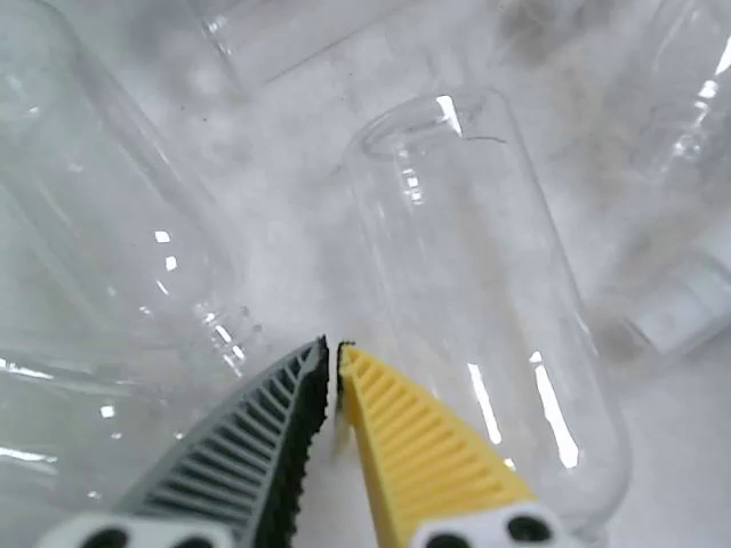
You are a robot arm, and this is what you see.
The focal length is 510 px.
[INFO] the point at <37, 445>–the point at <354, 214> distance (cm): 11.7
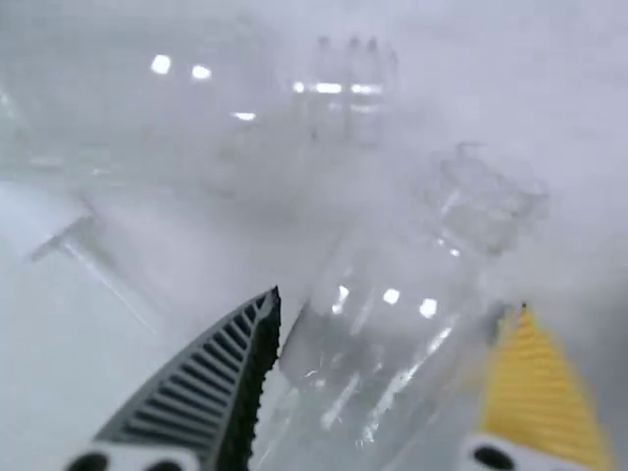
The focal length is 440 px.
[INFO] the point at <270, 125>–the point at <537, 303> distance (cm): 8.0
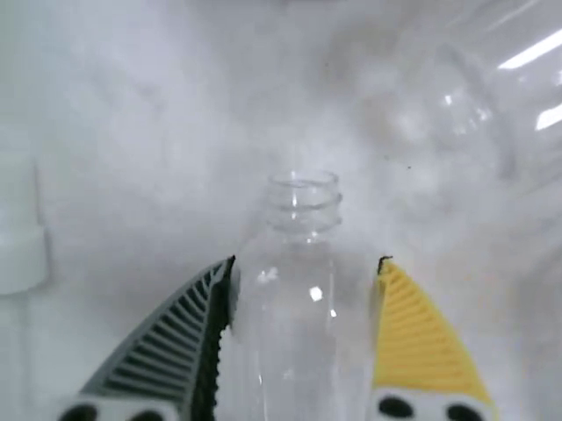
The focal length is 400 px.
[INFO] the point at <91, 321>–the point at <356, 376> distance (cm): 9.9
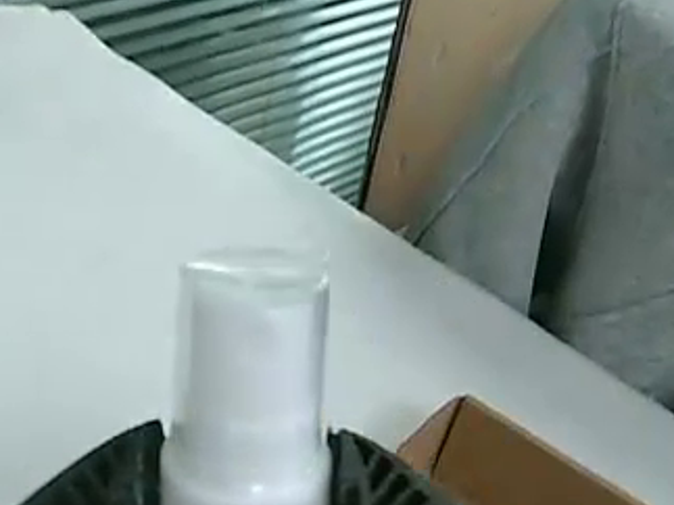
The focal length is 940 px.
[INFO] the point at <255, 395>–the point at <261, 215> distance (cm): 44.4
